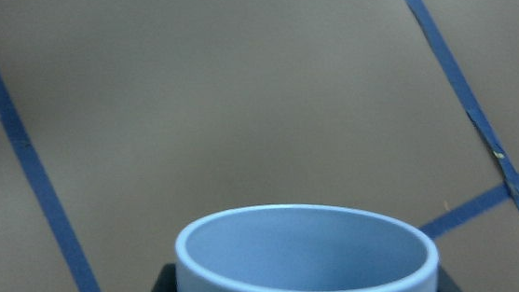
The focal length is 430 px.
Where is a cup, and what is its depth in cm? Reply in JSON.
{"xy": [275, 273], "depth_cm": 14.3}
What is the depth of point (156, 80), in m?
0.240
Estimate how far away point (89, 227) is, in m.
0.228
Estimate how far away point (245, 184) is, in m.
0.239
